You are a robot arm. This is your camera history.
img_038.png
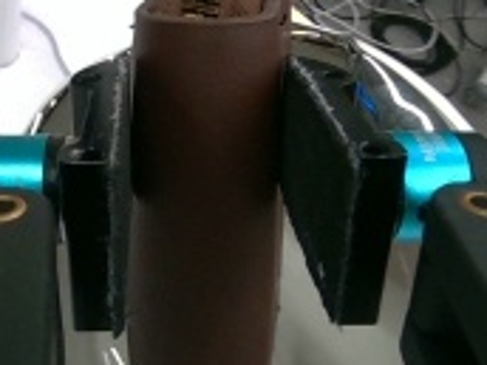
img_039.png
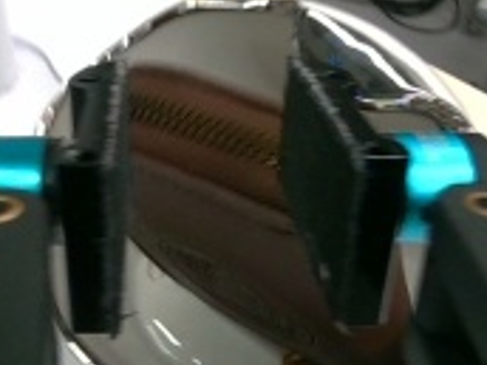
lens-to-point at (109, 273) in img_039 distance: 86 millimetres
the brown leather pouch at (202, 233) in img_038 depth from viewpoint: 97 millimetres
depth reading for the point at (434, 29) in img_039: 1478 millimetres
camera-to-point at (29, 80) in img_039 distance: 281 millimetres
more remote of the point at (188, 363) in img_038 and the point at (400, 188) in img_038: The point at (188, 363) in img_038
